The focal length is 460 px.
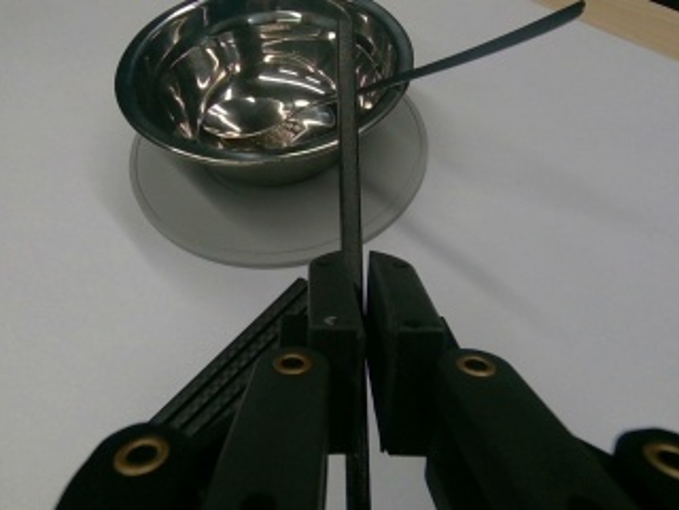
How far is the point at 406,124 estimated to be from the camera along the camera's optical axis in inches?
10.11

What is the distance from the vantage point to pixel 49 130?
25.9 centimetres

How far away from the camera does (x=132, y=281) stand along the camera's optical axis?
20.6cm

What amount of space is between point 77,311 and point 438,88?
23.1cm

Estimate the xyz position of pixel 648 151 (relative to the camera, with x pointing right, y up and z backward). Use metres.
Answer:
(0.163, 0.055, -0.253)

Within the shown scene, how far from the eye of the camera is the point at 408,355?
0.237 ft

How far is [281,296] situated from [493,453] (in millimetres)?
151

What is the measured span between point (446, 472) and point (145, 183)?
21.2cm

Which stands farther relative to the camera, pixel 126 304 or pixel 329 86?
pixel 329 86

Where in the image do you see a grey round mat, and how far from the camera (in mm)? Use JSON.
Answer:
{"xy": [287, 228], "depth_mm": 218}

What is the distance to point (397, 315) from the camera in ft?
0.248

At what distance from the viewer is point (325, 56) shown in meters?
0.254

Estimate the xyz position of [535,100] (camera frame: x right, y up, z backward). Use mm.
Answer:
(114, 90, -274)

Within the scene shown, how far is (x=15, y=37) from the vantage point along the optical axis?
1.015ft

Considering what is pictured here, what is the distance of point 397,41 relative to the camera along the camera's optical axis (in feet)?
0.722

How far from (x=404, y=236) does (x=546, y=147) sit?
0.327 feet

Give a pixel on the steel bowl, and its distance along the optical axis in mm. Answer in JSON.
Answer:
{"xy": [181, 100], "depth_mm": 235}

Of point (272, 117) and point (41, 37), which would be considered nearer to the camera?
point (272, 117)

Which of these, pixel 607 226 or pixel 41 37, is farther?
pixel 41 37
